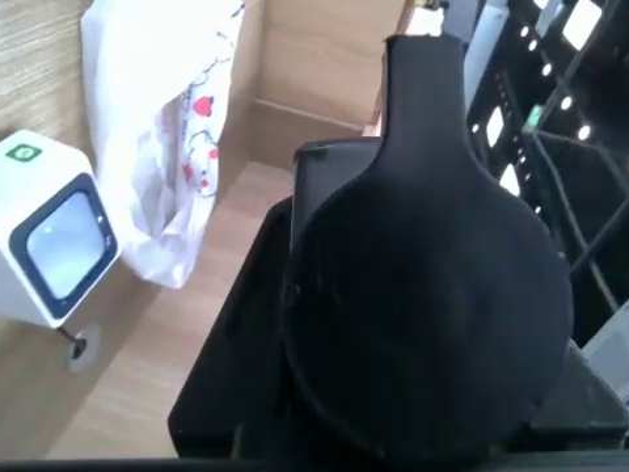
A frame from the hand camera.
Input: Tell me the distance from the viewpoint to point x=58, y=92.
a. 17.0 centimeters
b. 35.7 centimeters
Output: b
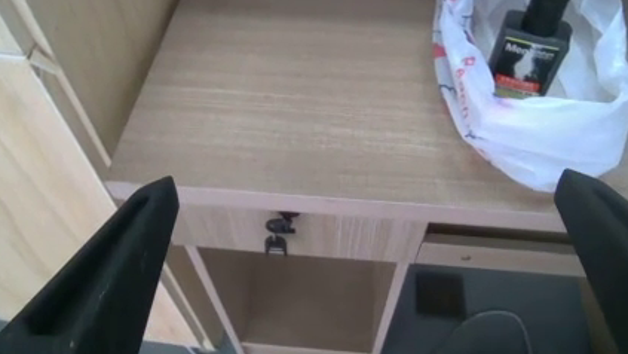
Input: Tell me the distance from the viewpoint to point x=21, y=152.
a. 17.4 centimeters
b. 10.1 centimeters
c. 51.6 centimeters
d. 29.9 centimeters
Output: c
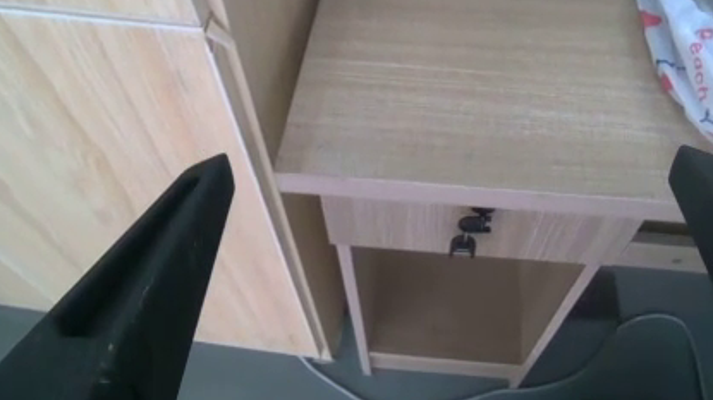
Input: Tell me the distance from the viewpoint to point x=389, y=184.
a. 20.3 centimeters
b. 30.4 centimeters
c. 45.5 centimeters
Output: c
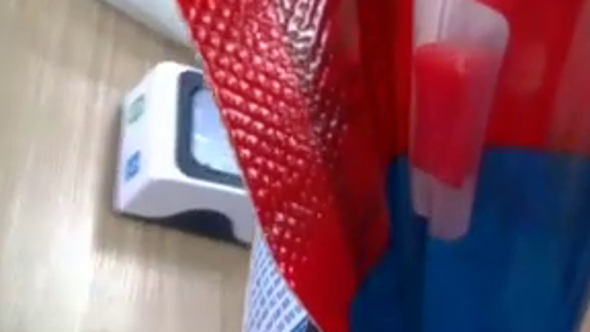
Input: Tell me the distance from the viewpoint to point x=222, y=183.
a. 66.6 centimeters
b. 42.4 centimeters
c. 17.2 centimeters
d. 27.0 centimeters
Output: b
